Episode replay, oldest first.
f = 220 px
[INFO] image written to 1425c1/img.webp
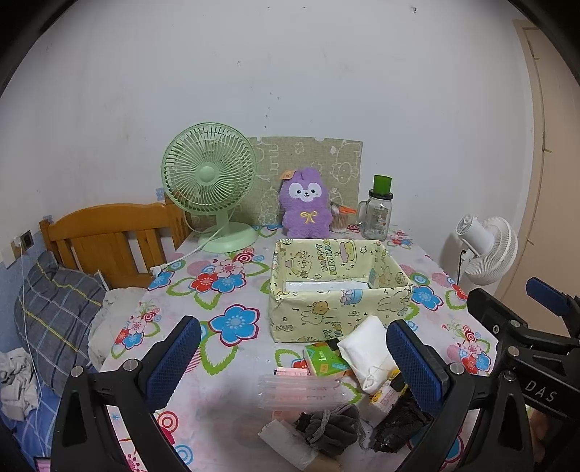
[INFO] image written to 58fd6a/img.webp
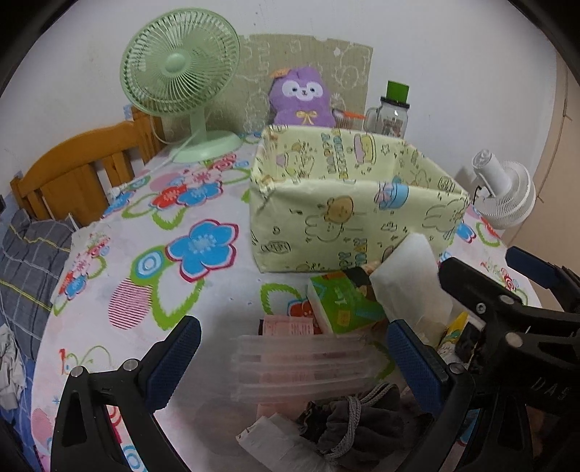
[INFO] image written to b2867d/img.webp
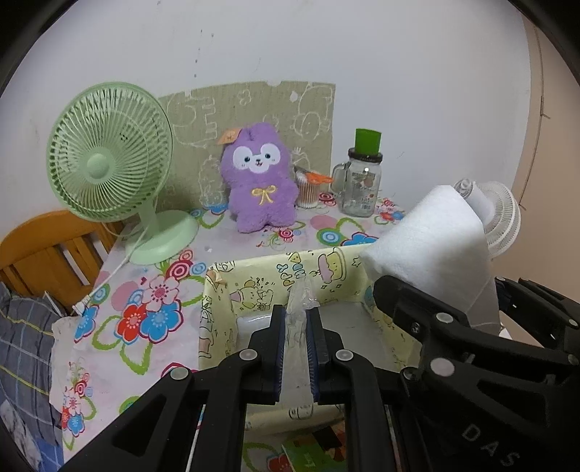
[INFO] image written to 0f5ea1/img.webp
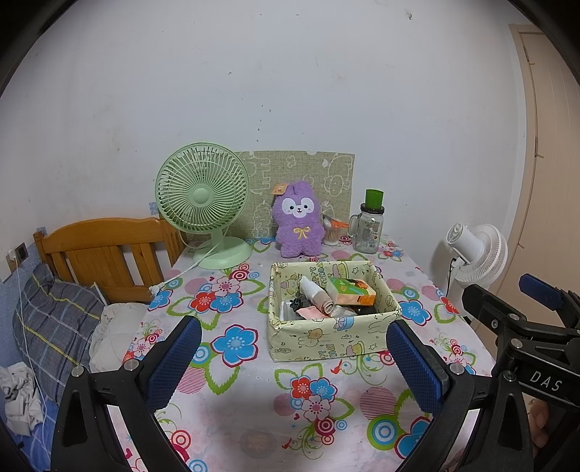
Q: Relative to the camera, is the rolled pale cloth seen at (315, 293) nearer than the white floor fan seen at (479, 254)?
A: yes
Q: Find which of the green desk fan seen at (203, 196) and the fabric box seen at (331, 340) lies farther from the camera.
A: green desk fan
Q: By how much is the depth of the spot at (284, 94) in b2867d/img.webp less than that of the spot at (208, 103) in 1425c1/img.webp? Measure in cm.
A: 13.6
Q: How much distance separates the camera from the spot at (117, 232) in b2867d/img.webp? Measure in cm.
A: 43.7
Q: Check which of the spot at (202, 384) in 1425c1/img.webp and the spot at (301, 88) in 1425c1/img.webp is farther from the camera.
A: spot at (301, 88) in 1425c1/img.webp
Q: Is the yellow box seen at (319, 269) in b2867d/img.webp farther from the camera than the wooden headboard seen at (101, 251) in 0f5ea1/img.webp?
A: no
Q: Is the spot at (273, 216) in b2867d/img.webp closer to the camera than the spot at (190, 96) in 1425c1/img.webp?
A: yes
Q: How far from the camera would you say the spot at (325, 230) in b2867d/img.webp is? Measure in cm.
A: 43.2
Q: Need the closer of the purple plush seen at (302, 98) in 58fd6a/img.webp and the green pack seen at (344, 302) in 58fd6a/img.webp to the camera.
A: green pack
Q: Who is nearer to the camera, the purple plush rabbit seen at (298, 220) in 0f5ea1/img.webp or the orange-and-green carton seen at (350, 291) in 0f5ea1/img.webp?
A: orange-and-green carton
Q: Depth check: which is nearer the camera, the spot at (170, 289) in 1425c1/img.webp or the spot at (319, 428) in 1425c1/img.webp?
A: spot at (319, 428) in 1425c1/img.webp
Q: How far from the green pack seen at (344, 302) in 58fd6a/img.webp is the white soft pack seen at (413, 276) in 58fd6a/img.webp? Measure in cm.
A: 5.6
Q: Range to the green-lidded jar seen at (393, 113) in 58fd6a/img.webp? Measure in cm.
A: 39.6
